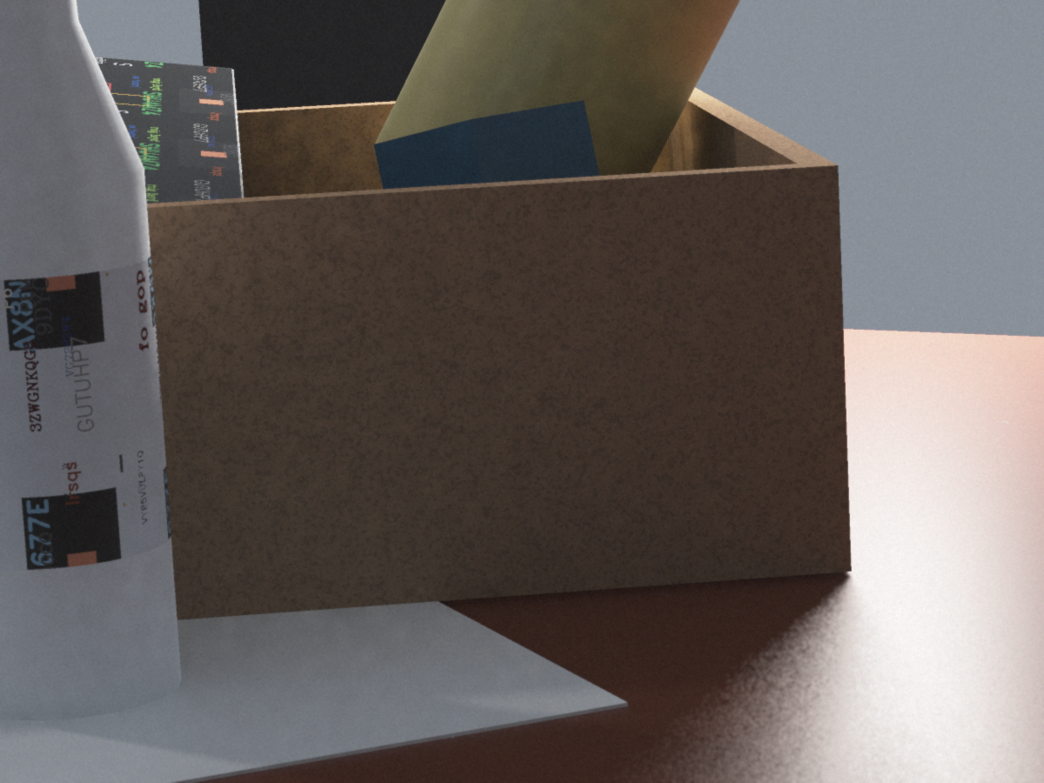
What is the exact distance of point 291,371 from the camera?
898 mm

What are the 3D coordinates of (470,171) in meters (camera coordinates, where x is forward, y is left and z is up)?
(0.947, 0.016, 0.066)

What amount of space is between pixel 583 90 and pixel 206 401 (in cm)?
21.1

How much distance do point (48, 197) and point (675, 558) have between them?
231mm

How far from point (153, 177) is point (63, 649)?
199 millimetres

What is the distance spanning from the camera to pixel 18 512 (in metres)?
0.801

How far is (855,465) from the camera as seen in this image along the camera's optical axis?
107.6 centimetres

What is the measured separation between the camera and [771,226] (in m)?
0.904

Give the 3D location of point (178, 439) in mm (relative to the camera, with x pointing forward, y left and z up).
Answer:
(899, 98, -14)

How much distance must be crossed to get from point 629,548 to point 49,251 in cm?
21.2

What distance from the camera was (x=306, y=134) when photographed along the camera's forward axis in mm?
1176

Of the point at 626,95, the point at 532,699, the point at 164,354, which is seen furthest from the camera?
the point at 626,95

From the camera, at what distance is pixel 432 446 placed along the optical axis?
90.6cm

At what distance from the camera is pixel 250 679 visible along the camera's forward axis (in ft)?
2.754

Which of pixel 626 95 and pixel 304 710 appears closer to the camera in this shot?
pixel 304 710

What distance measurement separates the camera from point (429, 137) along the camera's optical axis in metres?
0.959

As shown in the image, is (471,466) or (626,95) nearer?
(471,466)

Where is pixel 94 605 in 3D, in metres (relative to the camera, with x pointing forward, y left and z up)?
(0.808, 0.110, -0.055)

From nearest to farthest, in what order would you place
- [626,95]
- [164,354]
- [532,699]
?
[532,699]
[164,354]
[626,95]

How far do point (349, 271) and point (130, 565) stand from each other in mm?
125

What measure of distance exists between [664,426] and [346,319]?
97 mm

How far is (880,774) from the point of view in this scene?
733 millimetres

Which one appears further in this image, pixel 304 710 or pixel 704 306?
pixel 704 306
